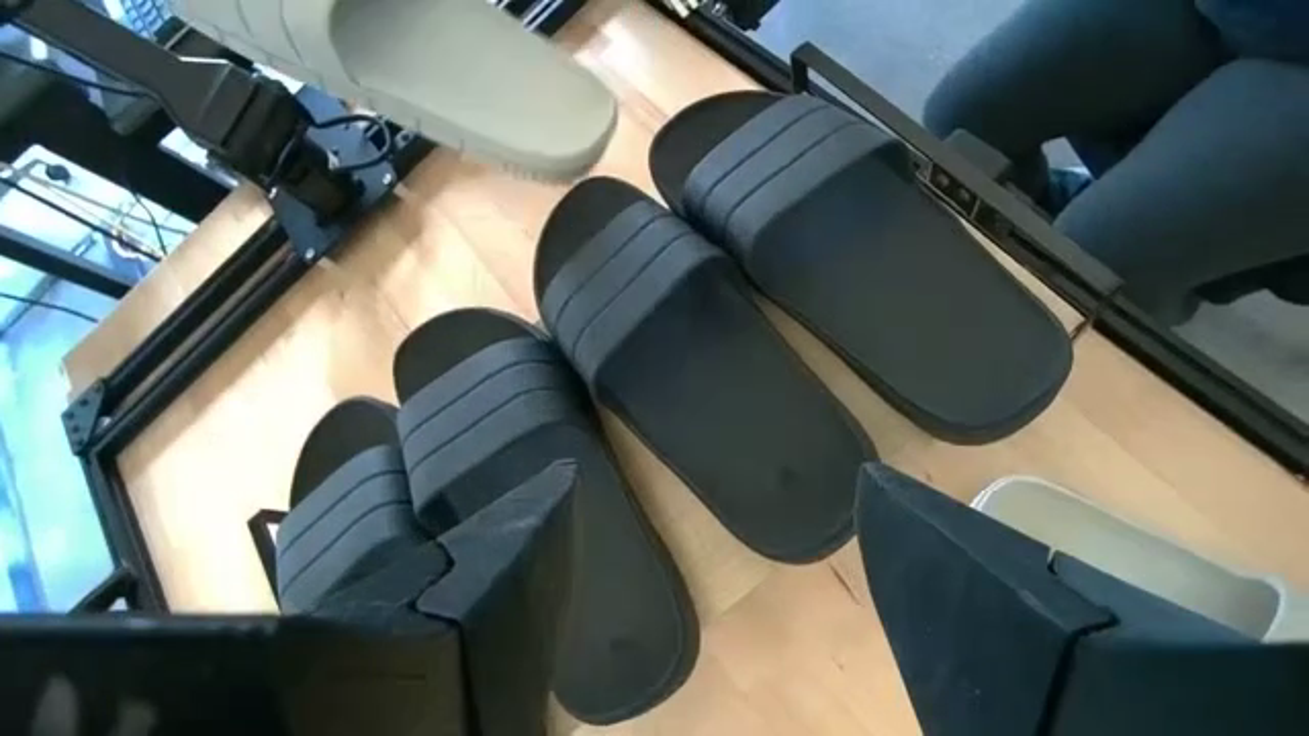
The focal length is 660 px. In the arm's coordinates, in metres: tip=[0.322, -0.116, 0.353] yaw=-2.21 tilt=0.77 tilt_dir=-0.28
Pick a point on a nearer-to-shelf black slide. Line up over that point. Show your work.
Nearer-to-shelf black slide: pixel (498, 411)
Going straight down, the gripper lands at: (860, 586)
Gap right in the picture ~ -0.152 m
Gap up in the picture ~ 0.076 m
Picture right, in the arm's axes = (cos(yaw), sin(yaw)) = (cos(-2.21), sin(-2.21)) = (-0.597, -0.803)
Picture up, in the arm's axes = (-sin(yaw), cos(yaw)) = (0.803, -0.597)
Move = gap right * picture right + gap up * picture up = -0.152 * (-0.597, -0.803) + 0.076 * (0.803, -0.597) = (0.152, 0.077) m
Target = tip + move = (0.322, -0.116) + (0.152, 0.077) = (0.474, -0.039) m
Length of the move = sqrt(0.152**2 + 0.077**2) = 0.170 m
Lined up already (within 0.02 m)? 0.170 >= 0.02, so no
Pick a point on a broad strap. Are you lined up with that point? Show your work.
Broad strap: pixel (647, 252)
Going straight down, the gripper lands at: (860, 586)
Gap right in the picture ~ -0.070 m
Gap up in the picture ~ 0.144 m
Picture right, in the arm's axes = (cos(yaw), sin(yaw)) = (cos(-2.21), sin(-2.21)) = (-0.597, -0.803)
Picture up, in the arm's axes = (-sin(yaw), cos(yaw)) = (0.803, -0.597)
Move = gap right * picture right + gap up * picture up = -0.070 * (-0.597, -0.803) + 0.144 * (0.803, -0.597) = (0.157, -0.030) m
Target = tip + move = (0.322, -0.116) + (0.157, -0.030) = (0.479, -0.146) m
Length of the move = sqrt(0.157**2 + (-0.030)**2) = 0.160 m
Lined up (within 0.02 m)? 0.160 >= 0.02, so no
